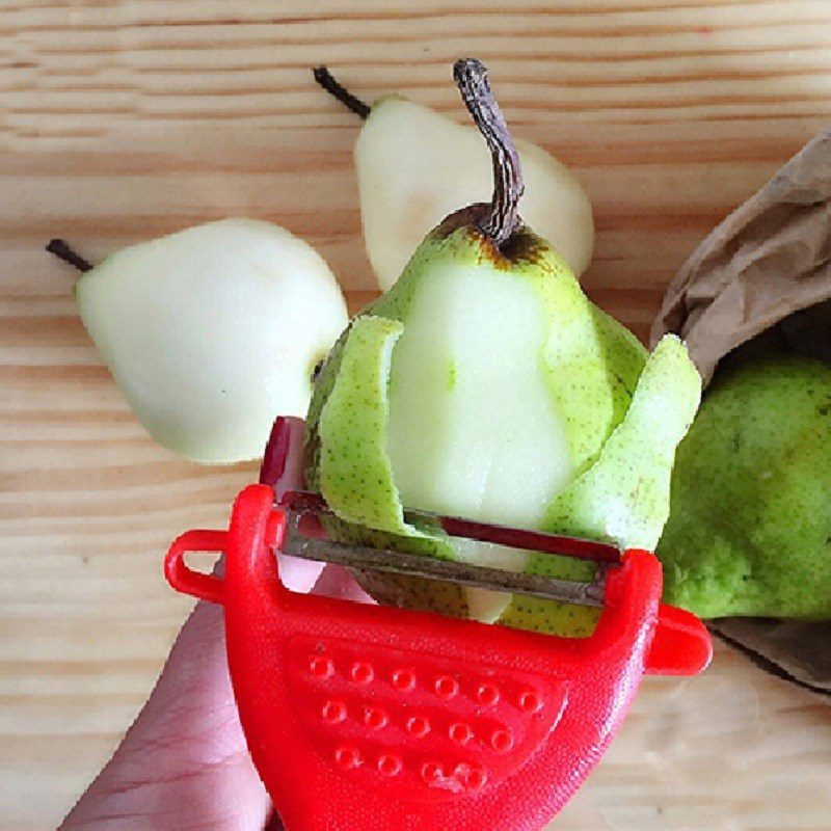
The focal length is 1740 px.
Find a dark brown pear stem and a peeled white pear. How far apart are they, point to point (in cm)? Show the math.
Dark brown pear stem: at (497, 145), depth ~ 30.1 cm
Peeled white pear: at (214, 331), depth ~ 39.9 cm
Gap in the image plane ~ 6.6 cm
Depth gap = 39.9 - 30.1 = 9.8 cm
Total distance = sqrt(gap in the image plane**2 + depth gap**2) = sqrt(6.6**2 + 9.8**2) = 11.8 cm
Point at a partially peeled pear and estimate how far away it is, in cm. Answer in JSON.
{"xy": [496, 404], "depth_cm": 31.5}
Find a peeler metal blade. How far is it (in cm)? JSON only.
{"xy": [451, 569], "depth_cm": 30.5}
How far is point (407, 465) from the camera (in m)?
0.317
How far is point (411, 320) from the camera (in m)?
0.320
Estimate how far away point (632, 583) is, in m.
0.295
